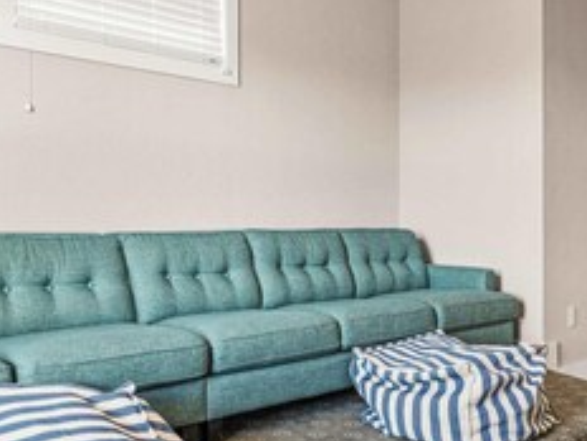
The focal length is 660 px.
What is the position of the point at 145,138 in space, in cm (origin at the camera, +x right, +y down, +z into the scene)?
(-75, -41, 339)

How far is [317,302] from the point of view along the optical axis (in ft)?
11.3

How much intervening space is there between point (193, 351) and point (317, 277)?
1.29 meters

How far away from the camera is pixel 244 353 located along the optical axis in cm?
255

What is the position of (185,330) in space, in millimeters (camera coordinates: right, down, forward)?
(-413, 432, 2542)

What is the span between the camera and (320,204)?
419 cm

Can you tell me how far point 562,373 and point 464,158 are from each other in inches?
58.0

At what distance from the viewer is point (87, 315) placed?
2746 millimetres

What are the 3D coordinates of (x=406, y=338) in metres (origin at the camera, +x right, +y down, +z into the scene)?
(0.55, 0.57, 3.14)

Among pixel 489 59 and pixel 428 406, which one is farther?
pixel 489 59

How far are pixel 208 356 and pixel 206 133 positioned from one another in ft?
5.00

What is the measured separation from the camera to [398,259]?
4162 millimetres

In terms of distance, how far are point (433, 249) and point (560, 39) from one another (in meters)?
1.53

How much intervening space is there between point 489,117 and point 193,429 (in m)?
2.74

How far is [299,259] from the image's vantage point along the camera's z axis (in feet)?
11.9

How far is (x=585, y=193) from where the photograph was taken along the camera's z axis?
4.23m

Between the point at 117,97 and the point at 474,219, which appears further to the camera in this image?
the point at 474,219

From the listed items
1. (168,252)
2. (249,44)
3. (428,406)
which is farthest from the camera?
(249,44)

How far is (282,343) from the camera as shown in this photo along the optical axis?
266 centimetres

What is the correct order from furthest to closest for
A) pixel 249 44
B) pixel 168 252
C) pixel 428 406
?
pixel 249 44
pixel 168 252
pixel 428 406

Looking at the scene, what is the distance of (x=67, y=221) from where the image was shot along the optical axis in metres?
3.11

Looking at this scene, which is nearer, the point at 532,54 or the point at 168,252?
the point at 168,252

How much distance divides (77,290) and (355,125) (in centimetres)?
231
